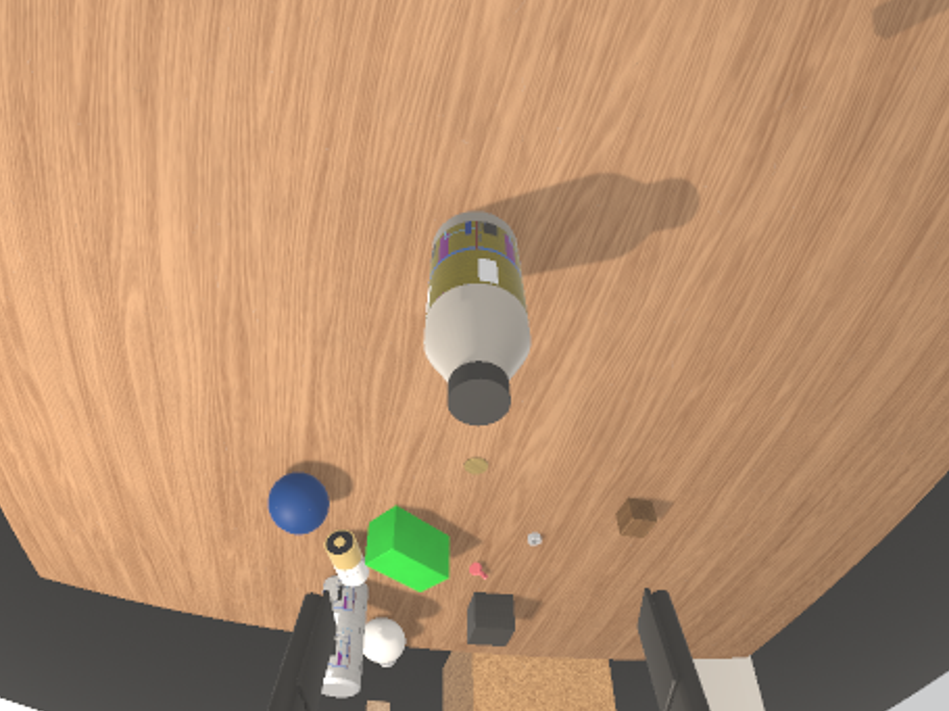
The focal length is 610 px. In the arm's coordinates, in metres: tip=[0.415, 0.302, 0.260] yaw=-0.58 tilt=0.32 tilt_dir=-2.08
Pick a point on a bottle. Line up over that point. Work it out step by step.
Bottle: at (476, 315)
Where the gripper would land: (473, 170)
Error right in the image ~ 0.000 m
Error up in the image ~ -0.033 m
Image right, in the arm's axes = (cos(yaw), sin(yaw)) = (cos(-0.58), sin(-0.58)) = (0.836, -0.548)
Image up, in the arm's axes = (-sin(yaw), cos(yaw)) = (0.548, 0.836)
Move = error right * image right + error up * image up = 0.000 * (0.836, -0.548) + (-0.033) * (0.548, 0.836) = (-0.018, -0.028) m
Goal = tip + move = (0.415, 0.302) + (-0.018, -0.028) = (0.397, 0.274) m
Length of the move = sqrt((-0.018)**2 + (-0.028)**2) = 0.033 m
Already lined up (within 0.02 m)? 0.033 >= 0.02, so no
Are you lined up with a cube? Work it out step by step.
Cube: at (637, 518)
Where the gripper would land: (473, 170)
Error right in the image ~ 0.150 m
Error up in the image ~ -0.327 m
Image right, in the arm's axes = (cos(yaw), sin(yaw)) = (cos(-0.58), sin(-0.58)) = (0.836, -0.548)
Image up, in the arm's axes = (-sin(yaw), cos(yaw)) = (0.548, 0.836)
Move = error right * image right + error up * image up = 0.150 * (0.836, -0.548) + (-0.327) * (0.548, 0.836) = (-0.054, -0.356) m
Goal = tip + move = (0.415, 0.302) + (-0.054, -0.356) = (0.361, -0.054) m
Length of the move = sqrt((-0.054)**2 + (-0.356)**2) = 0.360 m
Lined up (within 0.02 m)? 0.360 >= 0.02, so no
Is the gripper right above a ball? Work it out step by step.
Ball: at (299, 503)
Where the gripper would land: (473, 170)
Error right in the image ~ -0.155 m
Error up in the image ~ -0.267 m
Image right, in the arm's axes = (cos(yaw), sin(yaw)) = (cos(-0.58), sin(-0.58)) = (0.836, -0.548)
Image up, in the arm's axes = (-sin(yaw), cos(yaw)) = (0.548, 0.836)
Move = error right * image right + error up * image up = -0.155 * (0.836, -0.548) + (-0.267) * (0.548, 0.836) = (-0.276, -0.138) m
Goal = tip + move = (0.415, 0.302) + (-0.276, -0.138) = (0.139, 0.164) m
Length of the move = sqrt((-0.276)**2 + (-0.138)**2) = 0.309 m
Lined up (within 0.02 m)? 0.309 >= 0.02, so no
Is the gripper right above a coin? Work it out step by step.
Coin: at (476, 466)
Where the gripper would land: (473, 170)
Error right in the image ~ -0.002 m
Error up in the image ~ -0.270 m
Image right, in the arm's axes = (cos(yaw), sin(yaw)) = (cos(-0.58), sin(-0.58)) = (0.836, -0.548)
Image up, in the arm's axes = (-sin(yaw), cos(yaw)) = (0.548, 0.836)
Move = error right * image right + error up * image up = -0.002 * (0.836, -0.548) + (-0.270) * (0.548, 0.836) = (-0.150, -0.225) m
Goal = tip + move = (0.415, 0.302) + (-0.150, -0.225) = (0.265, 0.077) m
Length of the move = sqrt((-0.150)**2 + (-0.225)**2) = 0.270 m
Lined up (within 0.02 m)? 0.270 >= 0.02, so no
